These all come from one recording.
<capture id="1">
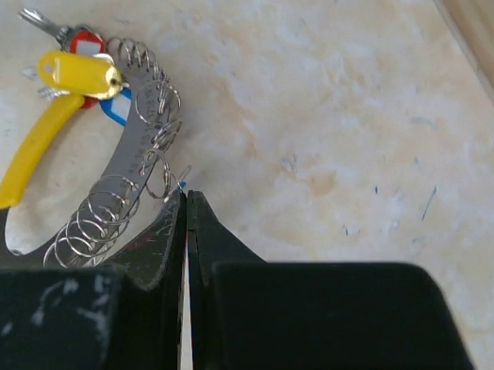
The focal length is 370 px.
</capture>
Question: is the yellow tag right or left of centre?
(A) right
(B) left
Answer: B

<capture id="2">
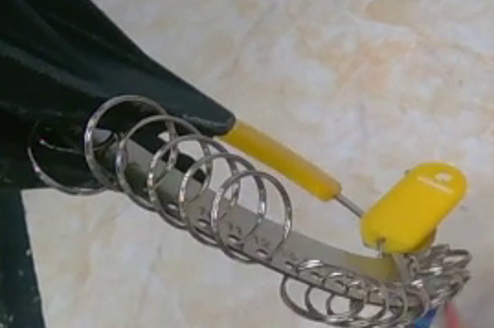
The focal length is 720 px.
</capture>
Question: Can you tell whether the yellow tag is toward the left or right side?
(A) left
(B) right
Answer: B

